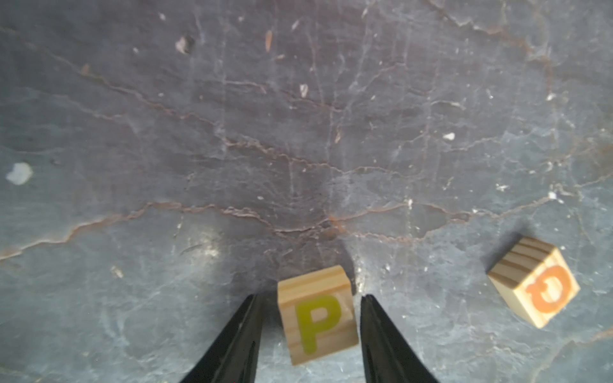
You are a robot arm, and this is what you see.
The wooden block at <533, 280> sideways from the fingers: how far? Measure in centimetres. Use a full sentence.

The side-to-side move that centers the gripper on the wooden block at <533, 280> is 10.7 centimetres right.

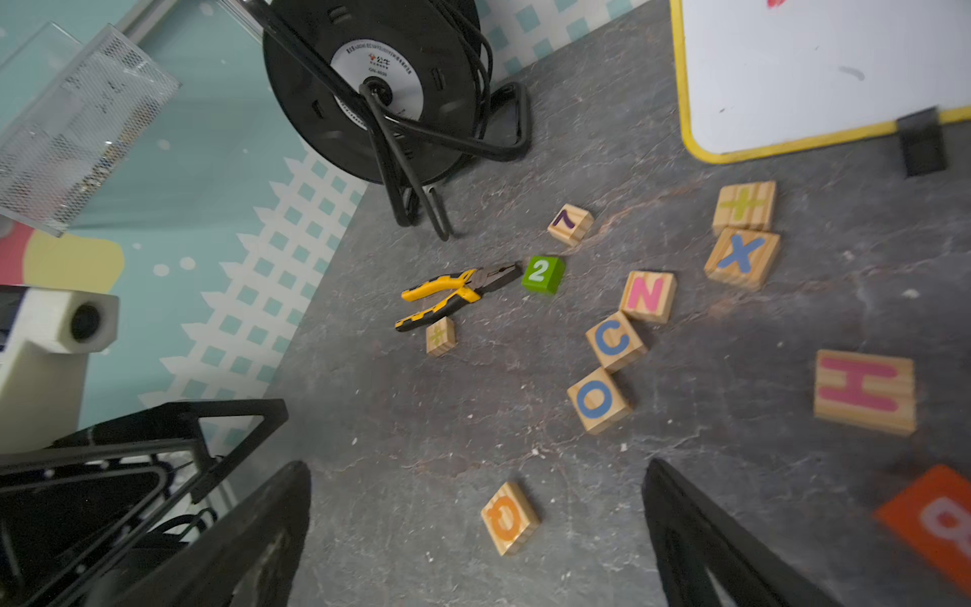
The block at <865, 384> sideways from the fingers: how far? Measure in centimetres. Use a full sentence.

The side-to-side move that centers the gripper on the block at <865, 384> is 17.8 centimetres right.

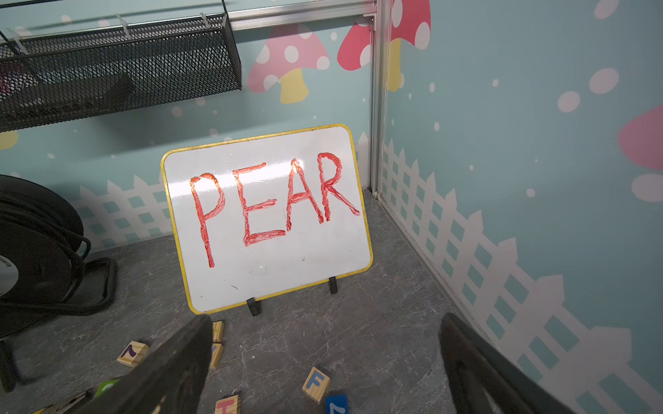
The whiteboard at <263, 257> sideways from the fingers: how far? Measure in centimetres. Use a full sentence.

The side-to-side move that centers the gripper on the whiteboard at <263, 257> is 12.1 centimetres left.

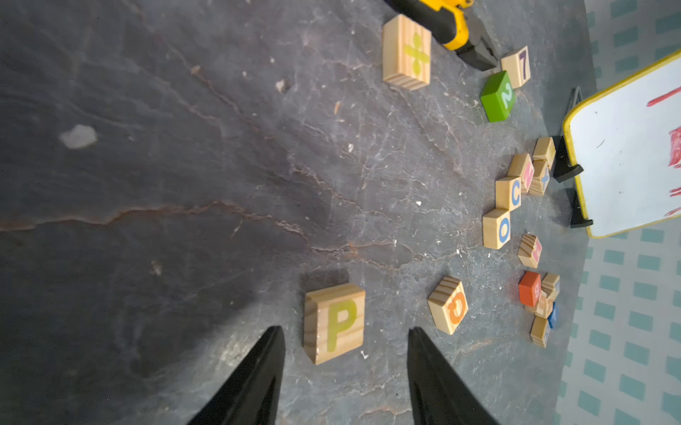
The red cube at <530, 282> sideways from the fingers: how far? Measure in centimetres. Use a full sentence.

The side-to-side move that centers the gripper on the red cube at <530, 282> is 23.7 centimetres right.

